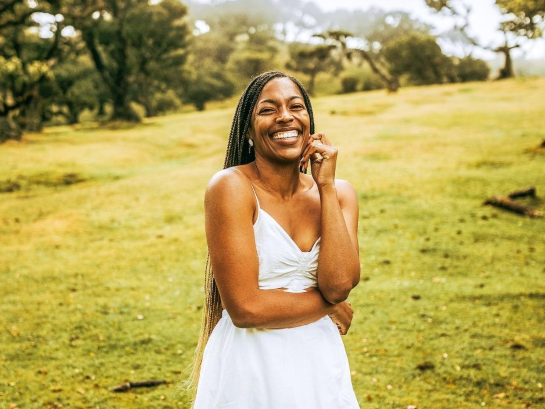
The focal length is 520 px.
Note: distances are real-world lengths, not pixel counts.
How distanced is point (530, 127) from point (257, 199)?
1930cm

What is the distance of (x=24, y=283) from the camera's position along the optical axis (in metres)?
8.27

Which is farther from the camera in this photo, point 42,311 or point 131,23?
point 131,23

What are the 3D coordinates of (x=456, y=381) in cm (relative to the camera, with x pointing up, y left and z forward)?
(-176, -183, 514)

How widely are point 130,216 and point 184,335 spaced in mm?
6305

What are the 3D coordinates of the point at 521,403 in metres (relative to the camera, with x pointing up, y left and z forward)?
(-1.79, -2.24, 4.65)

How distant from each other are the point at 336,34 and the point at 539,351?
113 ft

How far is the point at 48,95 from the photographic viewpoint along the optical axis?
27391 mm

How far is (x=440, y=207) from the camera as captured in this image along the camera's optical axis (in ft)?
37.7

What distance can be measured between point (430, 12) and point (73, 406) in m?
34.2

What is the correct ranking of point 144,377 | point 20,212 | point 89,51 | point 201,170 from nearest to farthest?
point 144,377 < point 20,212 < point 201,170 < point 89,51

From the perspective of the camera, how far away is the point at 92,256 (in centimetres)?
963

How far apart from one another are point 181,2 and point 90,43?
946 cm

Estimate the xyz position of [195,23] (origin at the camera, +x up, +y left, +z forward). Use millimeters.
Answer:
(27536, 11754, 78438)

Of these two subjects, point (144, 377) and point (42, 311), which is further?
point (42, 311)

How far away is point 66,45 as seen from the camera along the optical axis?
29.7m

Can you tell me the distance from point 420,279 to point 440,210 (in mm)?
3676

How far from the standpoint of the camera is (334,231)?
239 centimetres

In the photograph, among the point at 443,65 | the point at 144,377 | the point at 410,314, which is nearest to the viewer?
the point at 144,377

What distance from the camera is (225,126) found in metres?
26.6

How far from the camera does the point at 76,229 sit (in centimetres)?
1124

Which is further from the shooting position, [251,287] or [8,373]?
[8,373]

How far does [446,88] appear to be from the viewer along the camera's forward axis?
3350cm
